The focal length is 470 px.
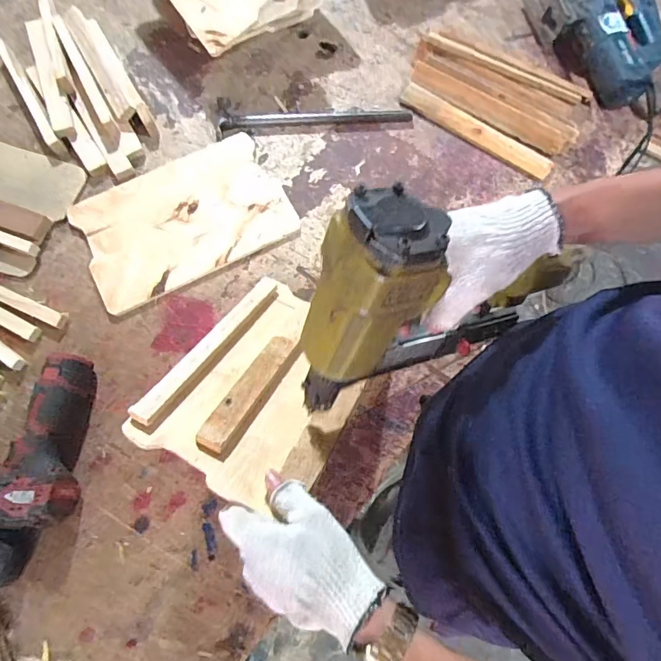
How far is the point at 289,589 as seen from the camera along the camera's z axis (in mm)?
357

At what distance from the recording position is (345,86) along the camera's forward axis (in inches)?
28.98

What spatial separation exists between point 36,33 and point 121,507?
728 mm

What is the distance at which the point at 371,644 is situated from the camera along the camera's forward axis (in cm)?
33.1

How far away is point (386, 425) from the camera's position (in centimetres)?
58.8

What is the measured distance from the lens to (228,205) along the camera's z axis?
66.4 centimetres

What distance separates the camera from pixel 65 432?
1.793 ft

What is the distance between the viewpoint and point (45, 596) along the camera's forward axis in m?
0.515

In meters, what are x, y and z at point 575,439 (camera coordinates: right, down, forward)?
(0.150, 0.067, 0.288)

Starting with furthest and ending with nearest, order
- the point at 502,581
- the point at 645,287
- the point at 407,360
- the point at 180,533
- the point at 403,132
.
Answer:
the point at 403,132 → the point at 180,533 → the point at 407,360 → the point at 645,287 → the point at 502,581

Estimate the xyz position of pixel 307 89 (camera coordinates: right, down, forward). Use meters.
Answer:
(-0.036, -0.380, 0.739)

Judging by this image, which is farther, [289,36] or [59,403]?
[289,36]

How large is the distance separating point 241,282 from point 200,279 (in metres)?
0.057

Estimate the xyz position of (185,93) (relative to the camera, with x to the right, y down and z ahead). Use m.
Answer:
(-0.229, -0.376, 0.743)

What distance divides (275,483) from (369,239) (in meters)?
0.245

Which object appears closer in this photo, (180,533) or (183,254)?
(180,533)

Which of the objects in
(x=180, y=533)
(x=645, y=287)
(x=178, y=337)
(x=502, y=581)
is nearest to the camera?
(x=502, y=581)

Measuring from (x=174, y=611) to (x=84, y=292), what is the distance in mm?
410

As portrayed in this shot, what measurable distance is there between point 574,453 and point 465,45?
0.672m

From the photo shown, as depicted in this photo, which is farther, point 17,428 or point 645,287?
point 17,428

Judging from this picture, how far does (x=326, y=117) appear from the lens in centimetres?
71.1

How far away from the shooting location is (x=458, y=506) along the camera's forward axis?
36.4cm

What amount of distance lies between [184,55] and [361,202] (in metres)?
0.654
